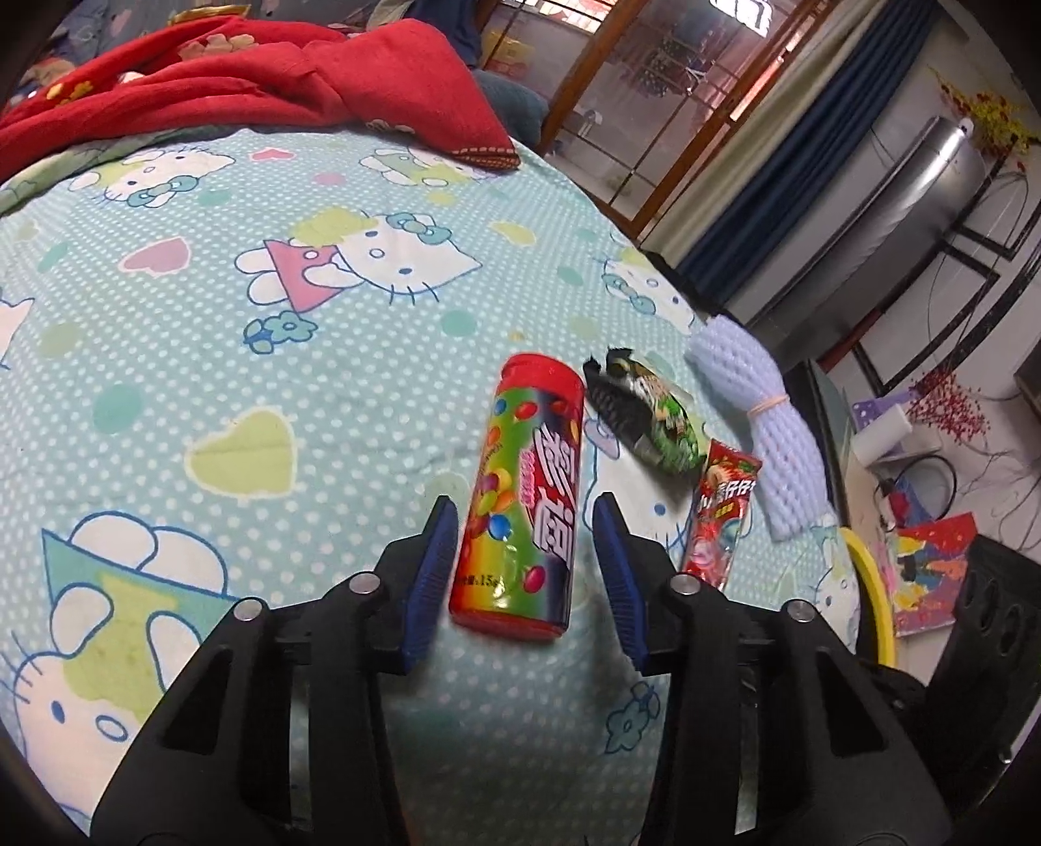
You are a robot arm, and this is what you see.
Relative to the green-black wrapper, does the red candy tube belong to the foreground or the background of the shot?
the foreground
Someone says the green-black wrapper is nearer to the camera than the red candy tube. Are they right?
no
